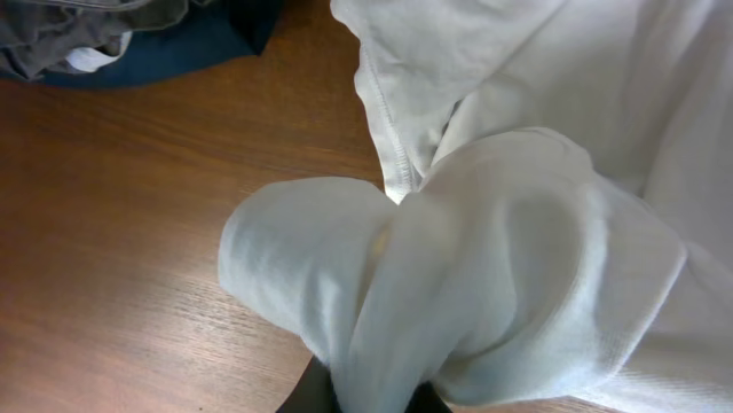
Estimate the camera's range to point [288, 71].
0.260m

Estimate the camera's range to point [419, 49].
0.218m

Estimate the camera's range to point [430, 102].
0.226m

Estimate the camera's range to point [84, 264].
0.343m

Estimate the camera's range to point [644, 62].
0.207m

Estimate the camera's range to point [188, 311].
0.327m

